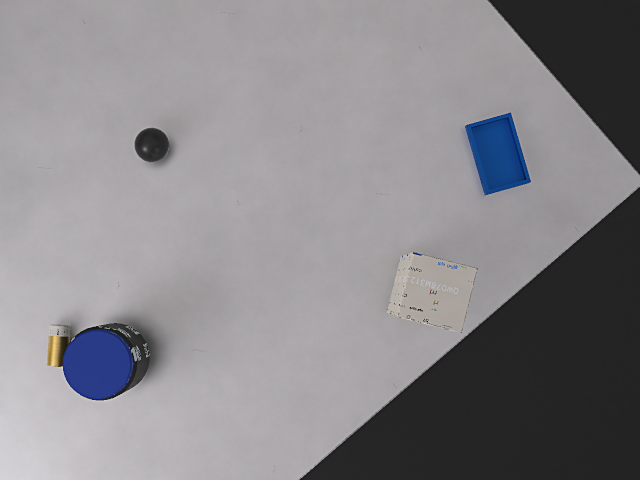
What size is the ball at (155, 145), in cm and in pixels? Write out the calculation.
True span ≈ 4.1 cm
Edge pixels: (134, 145), (168, 145)
Apparent span = 168 - 134 = 34 px
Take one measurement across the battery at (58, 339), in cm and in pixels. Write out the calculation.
True span ≈ 5.0 cm
Edge pixels: (57, 366), (60, 325)
Apparent span = sqrt((60 - 57)^2 + (366 - 325)^2) = 41 px
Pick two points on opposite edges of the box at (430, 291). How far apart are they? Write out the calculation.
True span ≈ 7.1 cm
Edge pixels: (423, 323), (439, 259)
Apparent span = sqrt((439 - 423)^2 + (323 - 259)^2) = 66 px
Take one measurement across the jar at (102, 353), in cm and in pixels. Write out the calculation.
True span ≈ 8.2 cm
Edge pixels: (89, 328), (122, 392)
Apparent span = sqrt((122 - 89)^2 + (392 - 328)^2) = 72 px
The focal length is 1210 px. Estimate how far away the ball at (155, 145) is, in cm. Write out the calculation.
Distance from the camera = focal length * true span / apparent span = 1210 * 4.1 / 34 = 145.9 cm
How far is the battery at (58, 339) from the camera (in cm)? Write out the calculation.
Distance from the camera = focal length * true span / apparent span = 1210 * 5.0 / 41 = 147.6 cm
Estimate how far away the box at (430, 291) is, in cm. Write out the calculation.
Distance from the camera = focal length * true span / apparent span = 1210 * 7.1 / 66 = 130.2 cm
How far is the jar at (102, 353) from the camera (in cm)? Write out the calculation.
Distance from the camera = focal length * true span / apparent span = 1210 * 8.2 / 72 = 137.8 cm
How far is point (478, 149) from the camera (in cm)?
151.7
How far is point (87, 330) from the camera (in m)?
1.397
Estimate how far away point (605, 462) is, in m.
2.262
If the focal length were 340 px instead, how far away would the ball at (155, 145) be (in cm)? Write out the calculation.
Distance from the camera = focal length * true span / apparent span = 340 * 4.1 / 34 = 41.0 cm
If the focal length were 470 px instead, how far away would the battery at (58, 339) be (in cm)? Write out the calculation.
Distance from the camera = focal length * true span / apparent span = 470 * 5.0 / 41 = 57.3 cm
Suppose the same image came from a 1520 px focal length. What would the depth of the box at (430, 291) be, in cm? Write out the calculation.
Distance from the camera = focal length * true span / apparent span = 1520 * 7.1 / 66 = 163.5 cm
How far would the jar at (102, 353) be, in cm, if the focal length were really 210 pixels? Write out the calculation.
Distance from the camera = focal length * true span / apparent span = 210 * 8.2 / 72 = 23.9 cm
